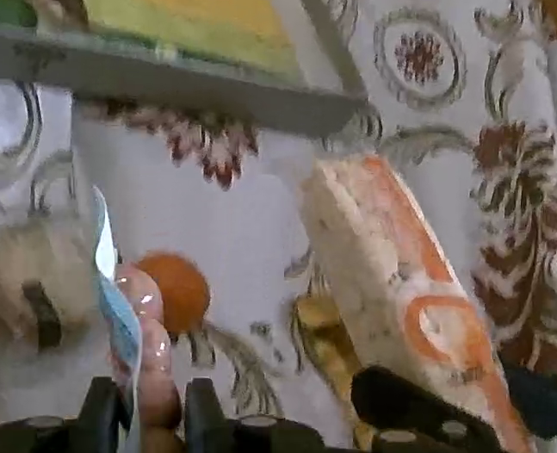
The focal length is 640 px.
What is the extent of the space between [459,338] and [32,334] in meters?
0.151

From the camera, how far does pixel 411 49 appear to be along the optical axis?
1.449ft

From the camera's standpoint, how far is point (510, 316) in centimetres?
34.3

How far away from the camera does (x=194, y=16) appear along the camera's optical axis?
0.376 m

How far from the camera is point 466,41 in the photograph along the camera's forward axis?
424 millimetres

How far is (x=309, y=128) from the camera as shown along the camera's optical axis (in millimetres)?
365

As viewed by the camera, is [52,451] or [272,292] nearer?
[52,451]

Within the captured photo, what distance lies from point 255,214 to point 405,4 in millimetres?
228

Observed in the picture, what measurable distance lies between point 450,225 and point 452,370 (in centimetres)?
19.8

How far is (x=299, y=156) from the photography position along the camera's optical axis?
1.193 feet

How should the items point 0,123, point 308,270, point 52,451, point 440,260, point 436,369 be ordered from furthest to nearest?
point 308,270, point 0,123, point 440,260, point 436,369, point 52,451

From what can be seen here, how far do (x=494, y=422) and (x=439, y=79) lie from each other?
0.292 metres

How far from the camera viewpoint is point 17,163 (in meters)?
0.259

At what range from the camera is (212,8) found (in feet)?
1.284

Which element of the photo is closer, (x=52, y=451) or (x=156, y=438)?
(x=52, y=451)

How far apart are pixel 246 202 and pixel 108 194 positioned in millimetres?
75

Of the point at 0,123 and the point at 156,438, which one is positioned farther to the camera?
the point at 0,123

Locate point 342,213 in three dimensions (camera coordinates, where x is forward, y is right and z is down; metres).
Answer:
(0.207, 0.021, -0.004)

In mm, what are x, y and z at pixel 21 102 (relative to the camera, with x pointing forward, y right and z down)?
(269, -115, -58)

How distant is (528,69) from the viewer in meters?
0.398

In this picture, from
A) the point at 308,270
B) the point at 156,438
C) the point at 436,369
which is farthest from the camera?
the point at 308,270

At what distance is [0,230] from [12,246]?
1.5 centimetres

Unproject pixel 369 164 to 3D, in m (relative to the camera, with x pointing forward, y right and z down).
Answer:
(0.224, 0.033, -0.022)
